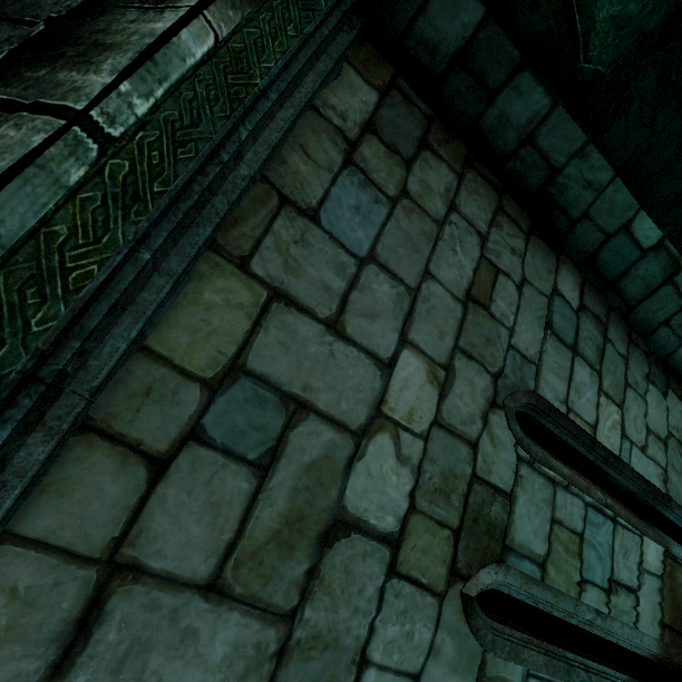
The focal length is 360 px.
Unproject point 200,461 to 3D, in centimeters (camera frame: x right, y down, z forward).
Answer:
(-48, 41, 120)

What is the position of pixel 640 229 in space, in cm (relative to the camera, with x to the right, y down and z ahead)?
(217, -81, 263)

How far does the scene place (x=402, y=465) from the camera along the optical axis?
5.28 ft

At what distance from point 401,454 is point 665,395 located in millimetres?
2914

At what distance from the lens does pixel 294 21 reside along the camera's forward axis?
1.51m

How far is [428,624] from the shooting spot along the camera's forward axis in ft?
4.99

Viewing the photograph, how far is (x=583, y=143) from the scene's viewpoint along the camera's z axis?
235 centimetres

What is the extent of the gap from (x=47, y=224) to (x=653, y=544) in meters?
3.80

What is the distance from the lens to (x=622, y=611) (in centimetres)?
222

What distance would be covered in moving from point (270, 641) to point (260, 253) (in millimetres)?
1406

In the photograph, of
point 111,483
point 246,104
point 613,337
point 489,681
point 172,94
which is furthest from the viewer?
point 613,337

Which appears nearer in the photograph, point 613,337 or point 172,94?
point 172,94

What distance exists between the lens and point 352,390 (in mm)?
1551

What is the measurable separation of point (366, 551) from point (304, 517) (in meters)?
0.32

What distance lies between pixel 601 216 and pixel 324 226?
216cm

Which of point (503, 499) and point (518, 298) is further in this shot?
point (518, 298)

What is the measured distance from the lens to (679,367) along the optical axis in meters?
3.22

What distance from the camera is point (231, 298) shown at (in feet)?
4.46

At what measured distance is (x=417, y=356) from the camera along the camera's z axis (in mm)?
1774

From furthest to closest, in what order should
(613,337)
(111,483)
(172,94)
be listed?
(613,337)
(172,94)
(111,483)

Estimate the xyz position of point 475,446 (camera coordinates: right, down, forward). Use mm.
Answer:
(700, 551, 1871)

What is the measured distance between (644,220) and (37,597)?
12.4 feet

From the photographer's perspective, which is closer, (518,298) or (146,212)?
(146,212)
